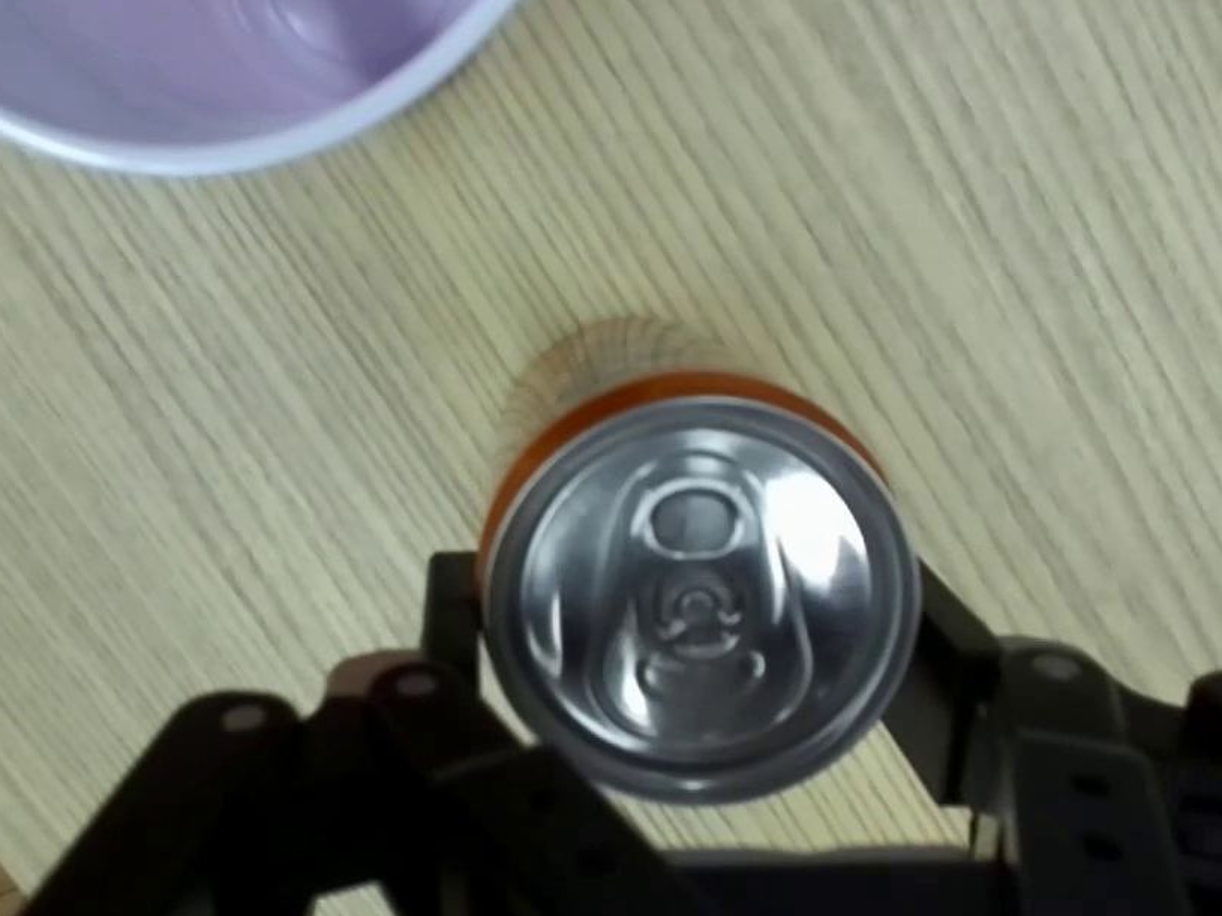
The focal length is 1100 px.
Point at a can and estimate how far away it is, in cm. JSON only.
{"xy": [694, 546], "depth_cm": 14.0}
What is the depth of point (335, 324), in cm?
23.7
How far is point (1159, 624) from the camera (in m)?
0.236
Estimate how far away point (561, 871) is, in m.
0.088
